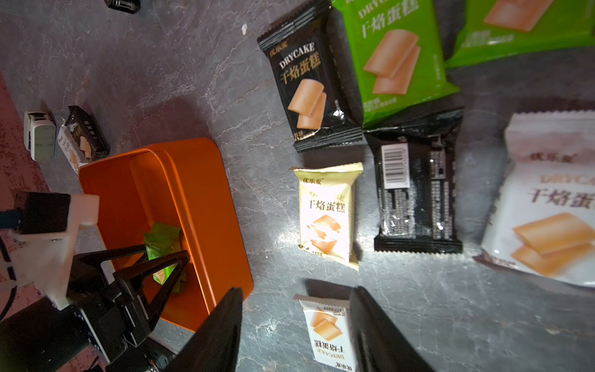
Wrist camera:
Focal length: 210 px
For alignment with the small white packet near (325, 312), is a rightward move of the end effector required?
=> yes
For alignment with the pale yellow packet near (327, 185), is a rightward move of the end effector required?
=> yes
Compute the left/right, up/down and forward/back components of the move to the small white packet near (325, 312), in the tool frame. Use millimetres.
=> It's 28mm right, 97mm down and 59mm forward.
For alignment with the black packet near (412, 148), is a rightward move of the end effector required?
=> yes
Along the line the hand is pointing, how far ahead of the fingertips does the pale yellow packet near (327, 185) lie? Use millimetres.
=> The pale yellow packet near (327, 185) is 78mm ahead.
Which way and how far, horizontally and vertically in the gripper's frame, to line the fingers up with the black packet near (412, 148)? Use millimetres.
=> It's 71mm right and 49mm up.
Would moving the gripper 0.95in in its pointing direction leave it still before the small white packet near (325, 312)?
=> yes
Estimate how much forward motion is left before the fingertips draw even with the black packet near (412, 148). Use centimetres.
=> About 6.0cm along the axis.
